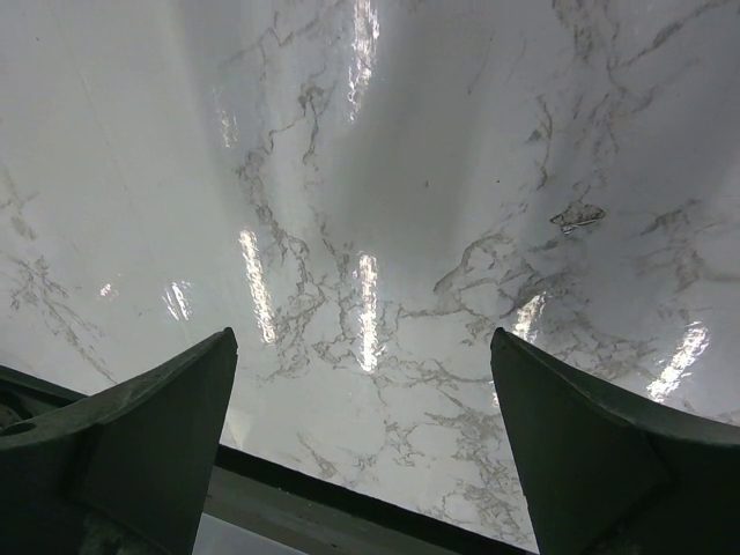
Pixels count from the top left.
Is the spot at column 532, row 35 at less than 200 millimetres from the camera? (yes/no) yes
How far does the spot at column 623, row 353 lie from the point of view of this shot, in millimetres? 147 millimetres
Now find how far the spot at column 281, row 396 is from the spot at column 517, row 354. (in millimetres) 153 millimetres
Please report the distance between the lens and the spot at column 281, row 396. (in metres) 0.242 metres
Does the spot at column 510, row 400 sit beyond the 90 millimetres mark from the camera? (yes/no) yes
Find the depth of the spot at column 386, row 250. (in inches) 6.0 inches
